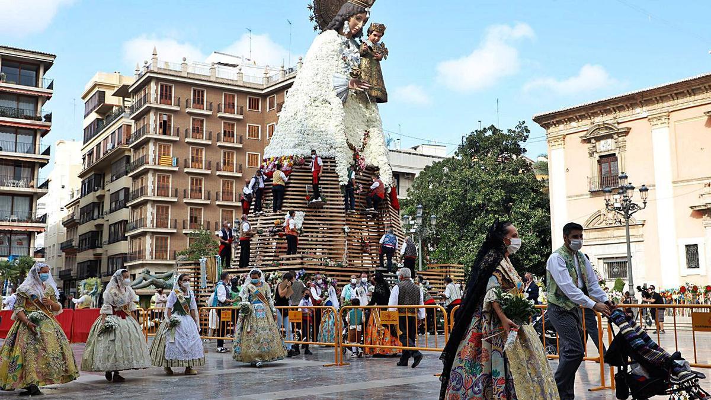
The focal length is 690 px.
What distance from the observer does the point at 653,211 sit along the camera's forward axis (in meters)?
35.8

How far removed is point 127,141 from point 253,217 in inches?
1479

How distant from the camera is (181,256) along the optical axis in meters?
49.7

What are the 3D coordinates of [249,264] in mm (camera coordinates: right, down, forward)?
(-3720, 2259, 24250)

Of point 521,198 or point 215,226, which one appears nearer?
point 521,198

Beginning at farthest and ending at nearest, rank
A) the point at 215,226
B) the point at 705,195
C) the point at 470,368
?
the point at 215,226 > the point at 705,195 > the point at 470,368

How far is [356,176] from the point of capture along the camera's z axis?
83.1 ft

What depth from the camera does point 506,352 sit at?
5.92 meters

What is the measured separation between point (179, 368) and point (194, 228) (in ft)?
139

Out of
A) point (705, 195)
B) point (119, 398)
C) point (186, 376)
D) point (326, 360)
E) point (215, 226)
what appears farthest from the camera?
point (215, 226)

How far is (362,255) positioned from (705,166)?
65.5 feet

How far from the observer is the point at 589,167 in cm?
3891

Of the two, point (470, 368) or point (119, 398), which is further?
point (119, 398)

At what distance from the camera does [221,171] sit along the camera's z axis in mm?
55656

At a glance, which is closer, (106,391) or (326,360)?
(106,391)

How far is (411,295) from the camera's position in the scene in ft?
42.2

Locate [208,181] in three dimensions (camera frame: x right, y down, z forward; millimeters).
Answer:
(-11806, -1520, 55594)

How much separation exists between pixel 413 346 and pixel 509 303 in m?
6.35

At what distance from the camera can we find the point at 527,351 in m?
6.04

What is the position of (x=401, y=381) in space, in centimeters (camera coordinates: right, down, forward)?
(68, 269, 1030)

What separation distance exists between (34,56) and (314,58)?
116 ft

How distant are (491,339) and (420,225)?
2249 cm

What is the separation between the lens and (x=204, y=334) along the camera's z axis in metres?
20.1
